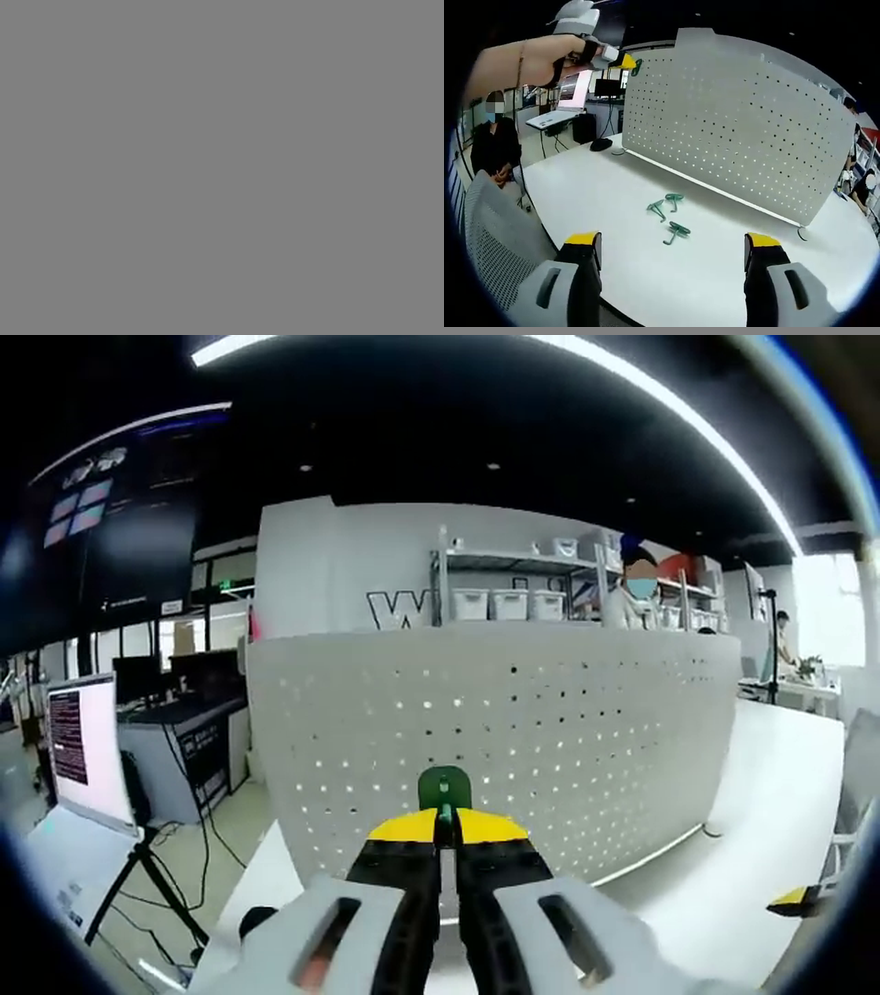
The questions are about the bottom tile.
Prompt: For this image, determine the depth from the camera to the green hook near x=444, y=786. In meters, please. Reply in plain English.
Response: Close to 0.13 metres.

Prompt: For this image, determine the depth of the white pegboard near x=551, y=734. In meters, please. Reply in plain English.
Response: Close to 0.27 metres.

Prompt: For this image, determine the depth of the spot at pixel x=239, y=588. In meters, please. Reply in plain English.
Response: Close to 2.82 metres.

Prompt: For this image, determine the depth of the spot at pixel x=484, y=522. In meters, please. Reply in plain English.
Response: Close to 2.73 metres.

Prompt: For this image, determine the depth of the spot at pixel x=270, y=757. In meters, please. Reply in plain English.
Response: Close to 0.24 metres.

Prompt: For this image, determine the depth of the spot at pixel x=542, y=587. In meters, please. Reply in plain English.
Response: Close to 2.90 metres.

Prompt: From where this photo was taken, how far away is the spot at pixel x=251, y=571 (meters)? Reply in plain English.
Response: That's 2.84 metres.

